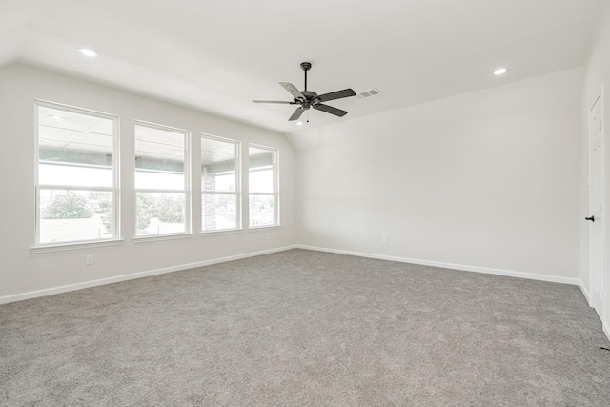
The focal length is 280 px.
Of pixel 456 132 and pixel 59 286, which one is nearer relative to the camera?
pixel 59 286

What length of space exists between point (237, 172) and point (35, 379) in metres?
4.62

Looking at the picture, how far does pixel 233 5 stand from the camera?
247cm

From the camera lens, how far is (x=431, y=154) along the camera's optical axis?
534cm

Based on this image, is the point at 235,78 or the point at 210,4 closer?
the point at 210,4

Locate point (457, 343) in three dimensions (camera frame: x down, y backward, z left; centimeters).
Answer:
(118, -239, -128)

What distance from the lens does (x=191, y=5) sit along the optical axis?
2.47 m

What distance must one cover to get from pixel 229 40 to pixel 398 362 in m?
3.39

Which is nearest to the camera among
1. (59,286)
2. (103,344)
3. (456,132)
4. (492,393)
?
(492,393)

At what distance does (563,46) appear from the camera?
10.2 ft

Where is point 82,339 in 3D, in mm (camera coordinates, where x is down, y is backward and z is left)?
(1191, -2482, 1944)

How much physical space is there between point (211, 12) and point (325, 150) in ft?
15.0

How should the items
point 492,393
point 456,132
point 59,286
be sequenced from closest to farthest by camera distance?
1. point 492,393
2. point 59,286
3. point 456,132

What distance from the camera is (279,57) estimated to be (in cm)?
336

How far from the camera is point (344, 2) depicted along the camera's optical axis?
2.44 metres

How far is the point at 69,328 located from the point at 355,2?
3.98 meters

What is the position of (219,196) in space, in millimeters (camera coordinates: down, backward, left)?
(-137, -5836, 1752)

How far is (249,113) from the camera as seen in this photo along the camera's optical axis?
5.45 meters

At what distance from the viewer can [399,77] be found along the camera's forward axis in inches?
154

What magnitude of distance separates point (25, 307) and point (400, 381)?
4.09m

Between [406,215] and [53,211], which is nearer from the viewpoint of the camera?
[53,211]

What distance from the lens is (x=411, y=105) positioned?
494 cm

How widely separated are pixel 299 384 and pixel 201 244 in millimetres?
4079
